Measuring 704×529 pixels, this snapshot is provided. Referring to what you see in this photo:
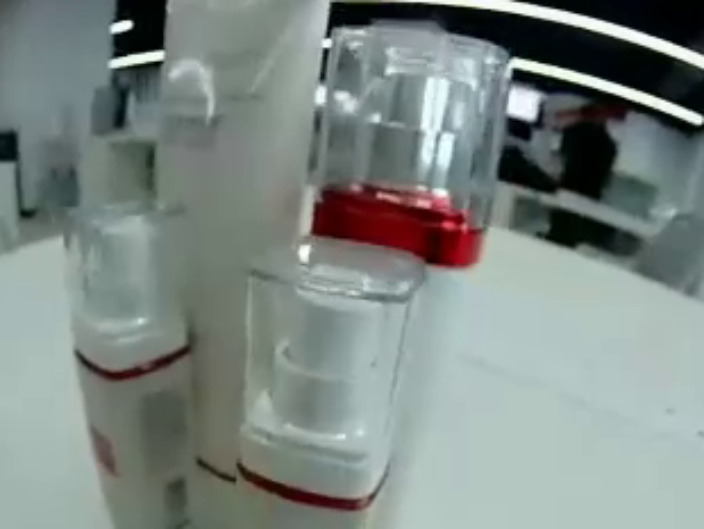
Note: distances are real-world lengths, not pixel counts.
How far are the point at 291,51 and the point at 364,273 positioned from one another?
0.059 m

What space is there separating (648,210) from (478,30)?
2303 mm

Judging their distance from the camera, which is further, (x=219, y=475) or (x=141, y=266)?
(x=219, y=475)

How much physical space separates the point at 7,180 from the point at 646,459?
2160 millimetres

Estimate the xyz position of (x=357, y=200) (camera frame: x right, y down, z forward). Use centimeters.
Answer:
(0.1, -1.3, 10.0)

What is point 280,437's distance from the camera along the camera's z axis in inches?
3.21

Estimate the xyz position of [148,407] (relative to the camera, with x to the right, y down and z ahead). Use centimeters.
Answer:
(-5.3, 3.6, 11.4)

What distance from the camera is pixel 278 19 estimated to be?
10.5 centimetres

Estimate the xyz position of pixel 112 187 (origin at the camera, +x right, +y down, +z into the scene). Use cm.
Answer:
(-166.4, -63.7, 313.4)

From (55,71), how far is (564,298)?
4253 mm

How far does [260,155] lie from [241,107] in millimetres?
13

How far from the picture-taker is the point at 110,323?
11.0 cm

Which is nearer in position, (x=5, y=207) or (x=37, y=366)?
(x=37, y=366)

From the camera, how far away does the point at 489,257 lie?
25.38 inches

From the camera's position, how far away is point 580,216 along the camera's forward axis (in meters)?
2.237

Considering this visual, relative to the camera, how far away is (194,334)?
127 mm

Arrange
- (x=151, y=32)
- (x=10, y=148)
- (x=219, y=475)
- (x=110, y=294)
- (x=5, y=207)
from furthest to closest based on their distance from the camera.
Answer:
(x=151, y=32) → (x=10, y=148) → (x=5, y=207) → (x=219, y=475) → (x=110, y=294)

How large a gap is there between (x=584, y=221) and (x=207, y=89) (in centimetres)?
247.6

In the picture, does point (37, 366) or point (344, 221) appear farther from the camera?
point (37, 366)

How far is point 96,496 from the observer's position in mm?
160

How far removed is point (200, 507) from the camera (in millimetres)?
144

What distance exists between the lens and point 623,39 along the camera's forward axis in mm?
3777

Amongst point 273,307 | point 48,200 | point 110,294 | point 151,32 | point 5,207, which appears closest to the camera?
point 273,307
